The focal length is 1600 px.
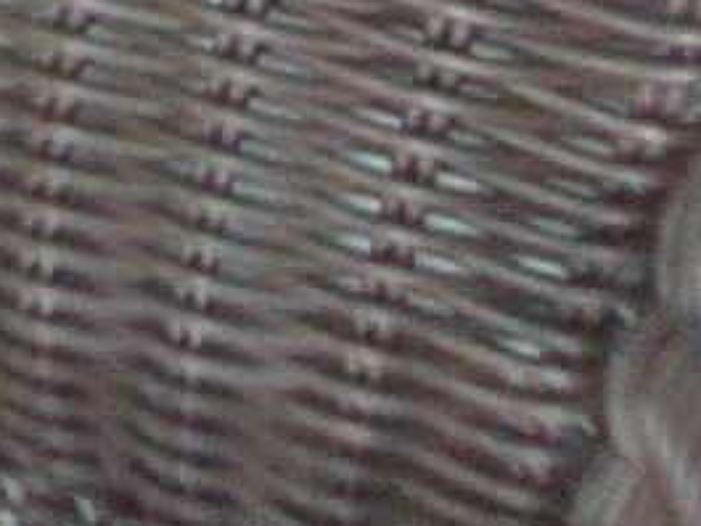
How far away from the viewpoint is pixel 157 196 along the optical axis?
0.23 m

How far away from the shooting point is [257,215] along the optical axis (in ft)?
0.74

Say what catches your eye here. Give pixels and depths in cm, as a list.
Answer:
- woven wall (62,88): 22.6 cm

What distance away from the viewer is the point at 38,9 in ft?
0.73

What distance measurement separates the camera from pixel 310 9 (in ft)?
0.70

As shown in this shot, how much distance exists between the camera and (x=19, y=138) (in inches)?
9.08

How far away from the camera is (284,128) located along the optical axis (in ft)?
0.72
